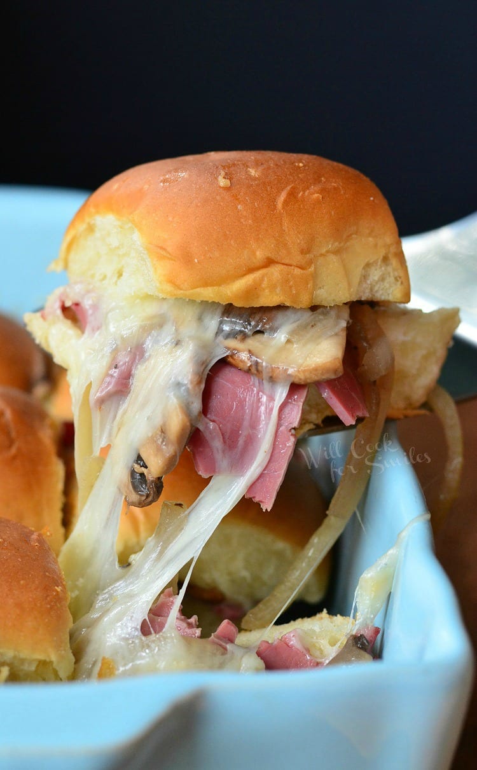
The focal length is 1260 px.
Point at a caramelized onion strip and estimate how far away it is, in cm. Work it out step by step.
Position in the image: (350, 476)
Endpoints: (265, 626), (385, 337)
Span in pixels = √((385 - 265)² + (626 - 337)²) = 313 px
Physical span ≈ 6.1 cm
Depth = focal length · physical span / span in pixels = 1260 · 6.1 / 313 = 24.6 cm
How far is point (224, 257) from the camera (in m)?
0.23
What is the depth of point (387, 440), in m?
0.25
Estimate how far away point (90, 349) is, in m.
0.24
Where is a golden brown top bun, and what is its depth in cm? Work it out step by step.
Position in the image: (240, 231)
Endpoints: (68, 228), (397, 237)
Span in pixels = √((397 - 68)² + (237 - 228)²) = 329 px
Physical span ≈ 6.1 cm
Depth = focal length · physical span / span in pixels = 1260 · 6.1 / 329 = 23.4 cm
